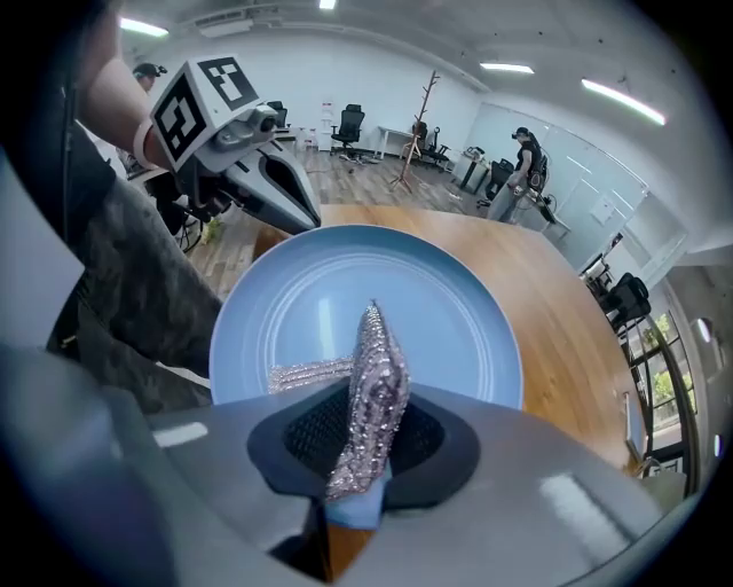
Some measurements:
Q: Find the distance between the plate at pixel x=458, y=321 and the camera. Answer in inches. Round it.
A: Roughly 7 in
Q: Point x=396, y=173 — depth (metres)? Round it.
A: Roughly 2.93 m
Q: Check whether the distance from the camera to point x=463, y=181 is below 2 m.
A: No
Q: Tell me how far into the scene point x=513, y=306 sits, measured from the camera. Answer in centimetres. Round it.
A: Roughly 21 cm
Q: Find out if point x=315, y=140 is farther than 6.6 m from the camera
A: No
